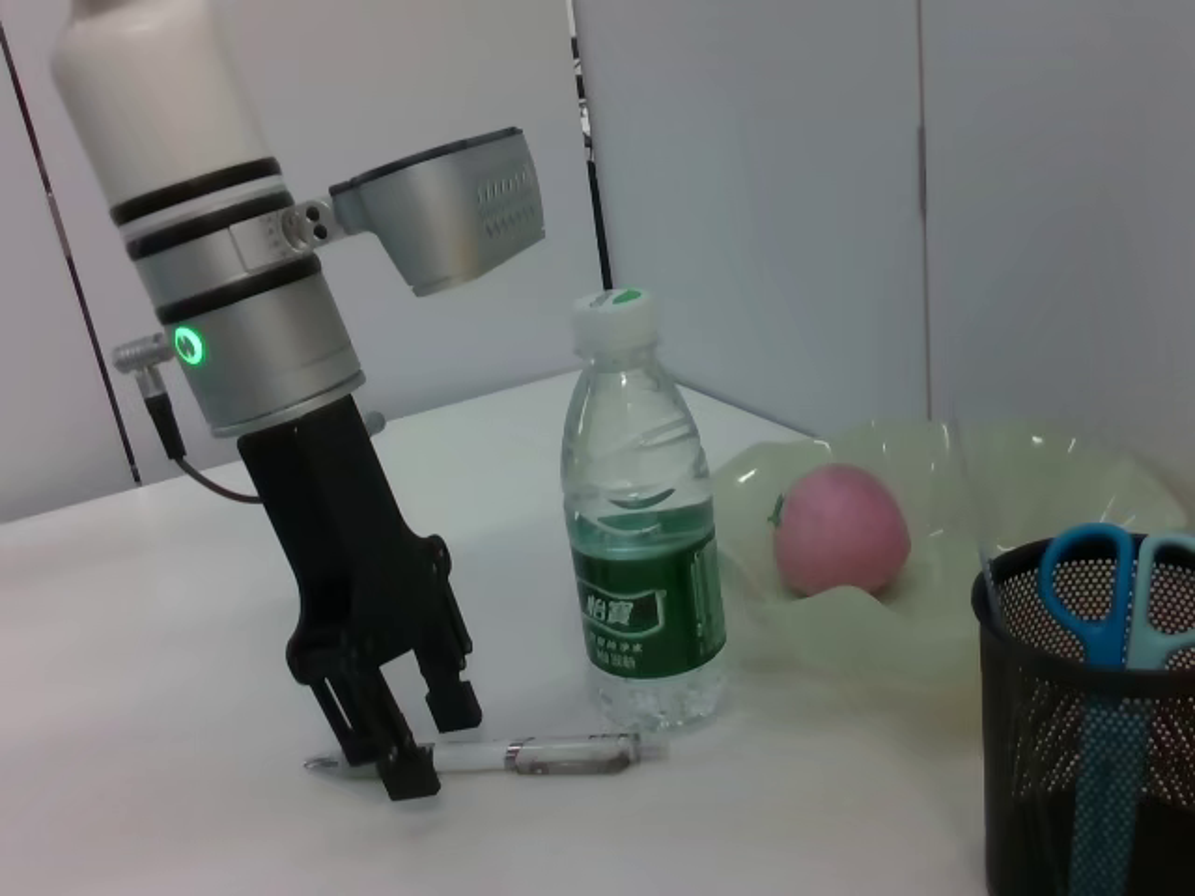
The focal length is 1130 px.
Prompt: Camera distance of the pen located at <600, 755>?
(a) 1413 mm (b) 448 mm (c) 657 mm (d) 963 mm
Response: (b)

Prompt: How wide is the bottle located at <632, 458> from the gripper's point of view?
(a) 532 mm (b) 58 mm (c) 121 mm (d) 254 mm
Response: (b)

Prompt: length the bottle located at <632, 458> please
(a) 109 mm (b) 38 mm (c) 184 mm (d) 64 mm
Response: (c)

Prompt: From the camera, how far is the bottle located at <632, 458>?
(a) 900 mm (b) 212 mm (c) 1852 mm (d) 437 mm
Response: (d)

